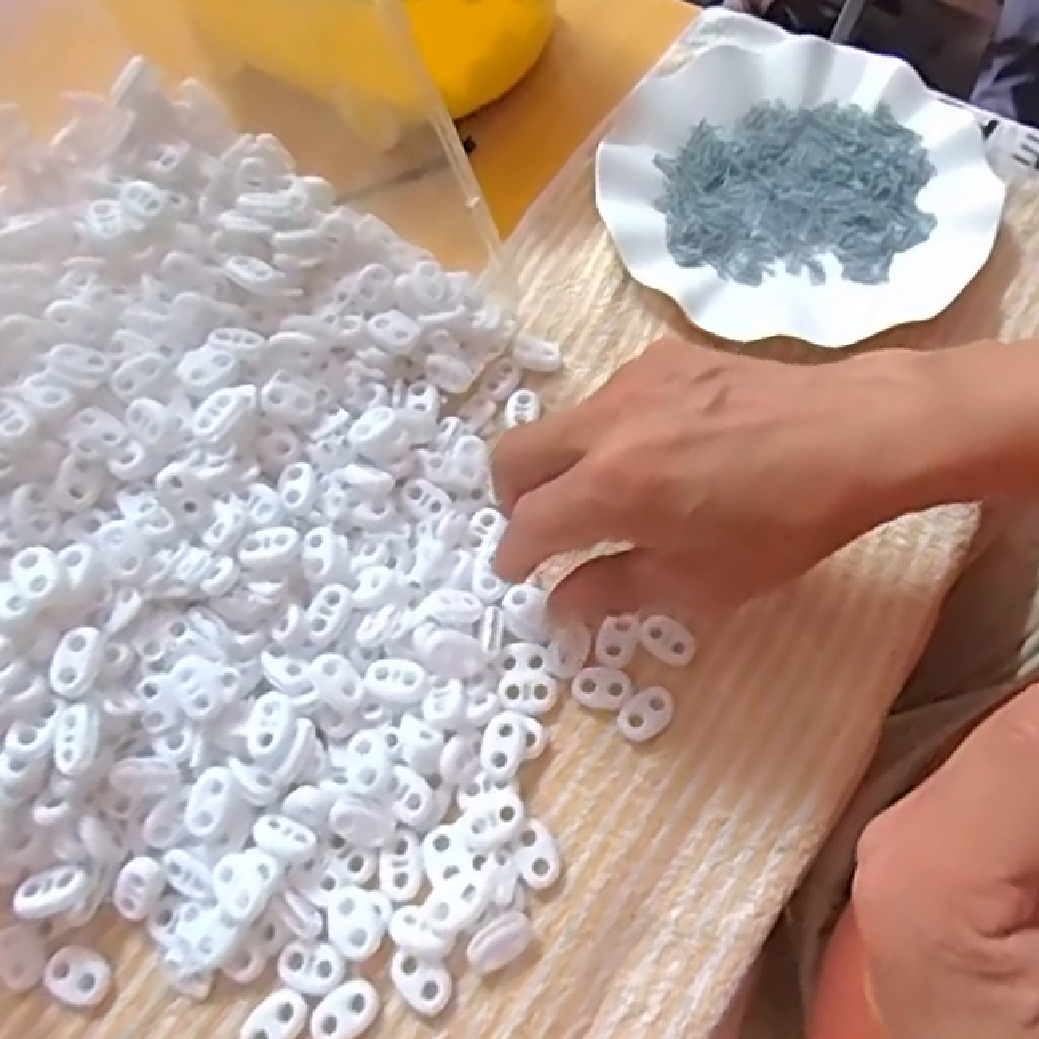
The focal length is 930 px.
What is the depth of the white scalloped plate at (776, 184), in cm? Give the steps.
Edge pixels: (594, 181), (1003, 184)
Physical size ≈ 20.2 cm
Apparent size = √((1003 − 594)² + (184 − 181)²) = 409 px
Depth = focal length × physical size ÷ apparent size = 930 × 20.2 ÷ 409 = 45.9 cm
